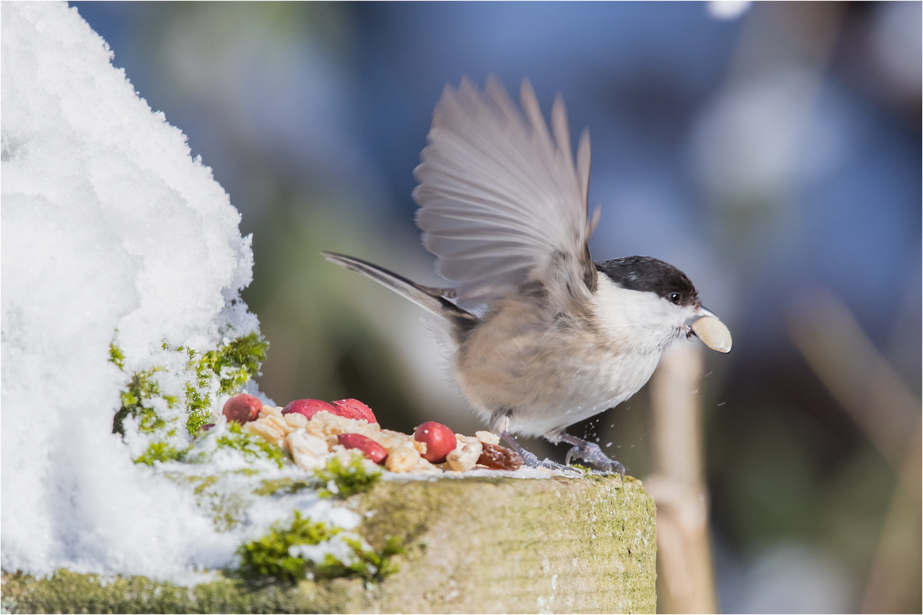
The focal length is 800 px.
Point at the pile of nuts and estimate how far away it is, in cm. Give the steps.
Pixel: (366, 435)
Edge pixels: (223, 410), (522, 463)
Span in the image = √((522 − 223)² + (463 − 410)²) = 304 px
Physical span ≈ 9.0 cm
Depth = focal length × physical span ÷ span in the image = 800 × 9.0 ÷ 304 = 23.7 cm
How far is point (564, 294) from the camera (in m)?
0.29
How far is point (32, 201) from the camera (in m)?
0.21
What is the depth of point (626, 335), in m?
0.29
